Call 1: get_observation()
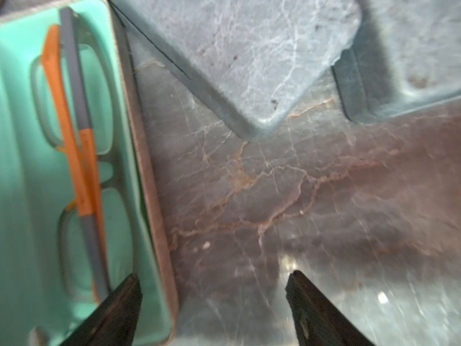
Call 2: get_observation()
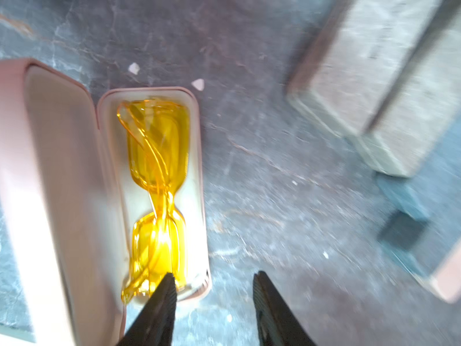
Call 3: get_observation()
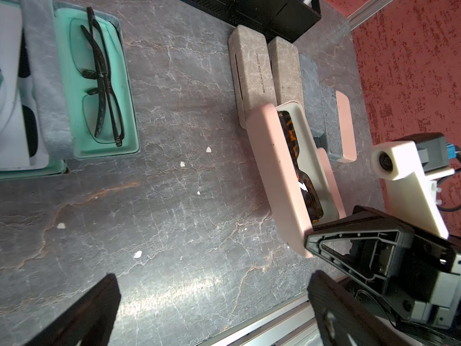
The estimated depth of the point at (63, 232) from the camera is 177 mm.
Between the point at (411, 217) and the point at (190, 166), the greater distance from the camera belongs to the point at (190, 166).
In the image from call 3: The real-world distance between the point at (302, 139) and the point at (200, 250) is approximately 212 mm.
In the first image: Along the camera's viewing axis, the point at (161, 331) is 96 mm out.
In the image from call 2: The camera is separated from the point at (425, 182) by 209 mm.
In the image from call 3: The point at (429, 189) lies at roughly 191 mm from the camera.
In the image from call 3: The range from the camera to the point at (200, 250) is 259 mm.
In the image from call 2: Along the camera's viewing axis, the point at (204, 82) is 155 mm out.
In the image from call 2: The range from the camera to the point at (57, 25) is 117 mm.
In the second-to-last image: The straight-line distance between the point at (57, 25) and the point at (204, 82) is 103 mm.
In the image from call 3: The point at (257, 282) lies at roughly 307 mm from the camera.
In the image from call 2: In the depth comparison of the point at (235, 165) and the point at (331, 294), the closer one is the point at (235, 165).
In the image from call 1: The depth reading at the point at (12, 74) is 92 mm.
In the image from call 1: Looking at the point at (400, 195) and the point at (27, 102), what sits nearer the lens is the point at (27, 102).
